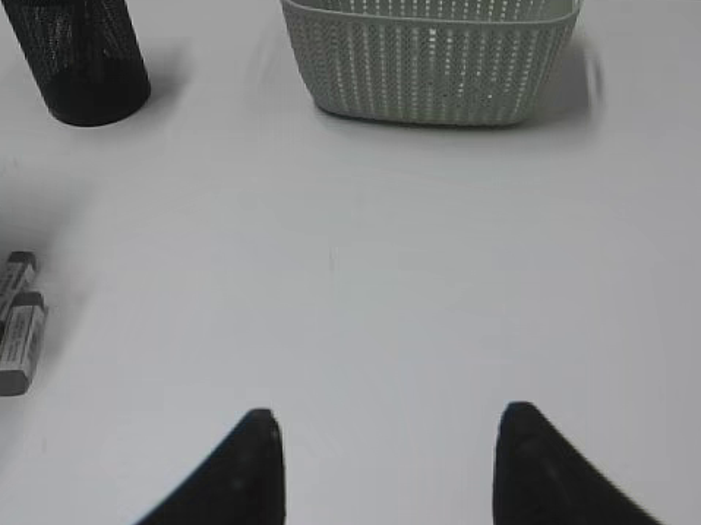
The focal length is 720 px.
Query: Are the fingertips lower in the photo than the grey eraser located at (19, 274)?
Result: Yes.
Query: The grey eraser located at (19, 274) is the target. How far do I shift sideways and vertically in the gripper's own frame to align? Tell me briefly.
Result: It's 218 millimeters left and 84 millimeters down.
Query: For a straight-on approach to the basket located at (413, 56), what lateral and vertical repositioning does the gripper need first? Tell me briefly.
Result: 21 millimeters right and 31 millimeters up.
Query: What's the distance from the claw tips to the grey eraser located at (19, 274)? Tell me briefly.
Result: 388 millimeters away.
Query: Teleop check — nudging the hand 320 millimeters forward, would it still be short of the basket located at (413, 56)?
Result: yes
